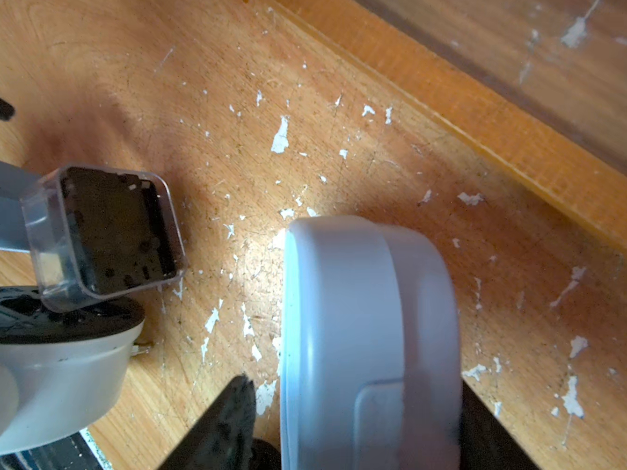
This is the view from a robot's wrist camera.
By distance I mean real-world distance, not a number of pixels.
### How far do you reckon pixel (585, 244) is from pixel (548, 49)? Round it.
Straight line: 8 centimeters.

### what is distance between pixel (289, 210) and pixel (194, 400)
Round it.
roughly 12 centimeters

### Please tell me the depth of pixel (570, 179) as seen from the camera. Round it.
It's about 10 centimeters away.

### I wonder if pixel (44, 322) is further away from the camera than pixel (179, 22). True or false?
False.

### How much is the distance from pixel (44, 322) to pixel (570, 179)? Round it.
Estimated: 23 centimeters.

